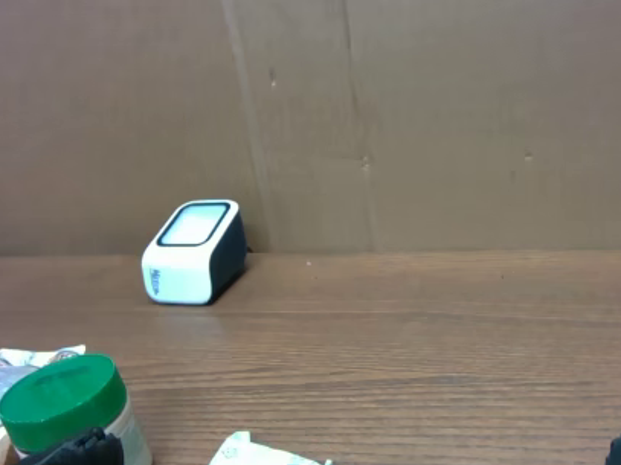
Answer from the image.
Does hugging the left side of the frame give more or less clearance from the jar @ (67, 398) than hugging the right side?

Less

After spinning the image a full circle, would the jar @ (67, 398) lie left or right of centre?

Left

